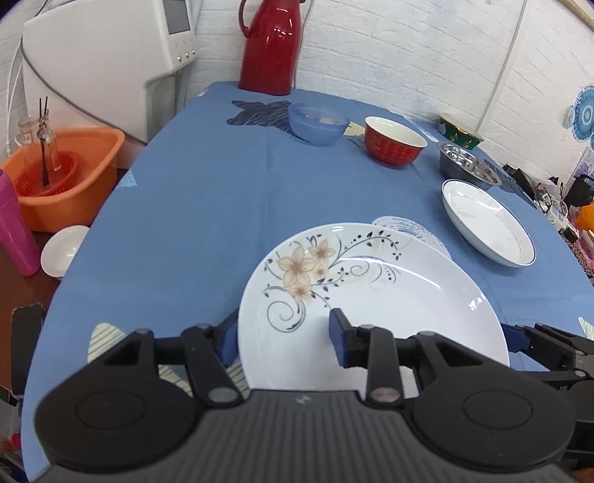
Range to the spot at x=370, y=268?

~0.206 metres

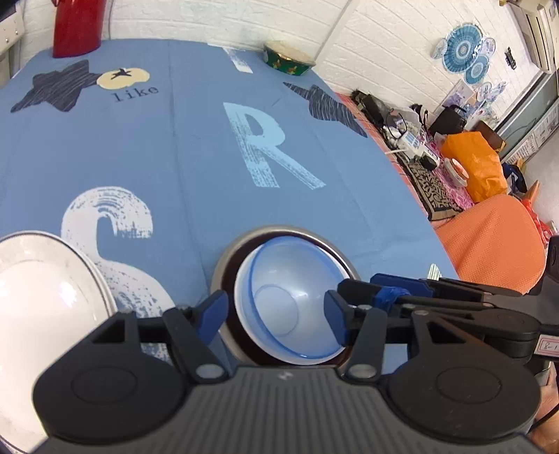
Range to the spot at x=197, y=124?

~0.356 metres

